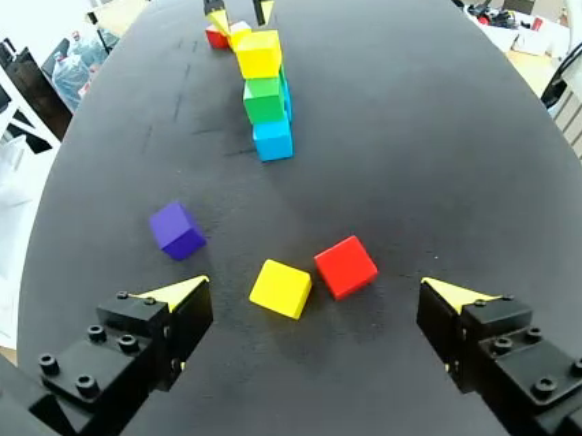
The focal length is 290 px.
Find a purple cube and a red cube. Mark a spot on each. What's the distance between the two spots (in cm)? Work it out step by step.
Purple cube: pixel (175, 230), depth: about 19.6 cm
Red cube: pixel (344, 265), depth: about 17.8 cm
Difference in the image plane: about 12.5 cm
Depth difference = 19.6 - 17.8 = 1.8 cm
Total distance = sqrt(difference in the image plane^2 + depth difference^2) = sqrt(12.5^2 + 1.8^2) = 12.6 cm
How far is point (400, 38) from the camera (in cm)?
36.2
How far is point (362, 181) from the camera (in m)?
0.242
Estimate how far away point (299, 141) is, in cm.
26.9
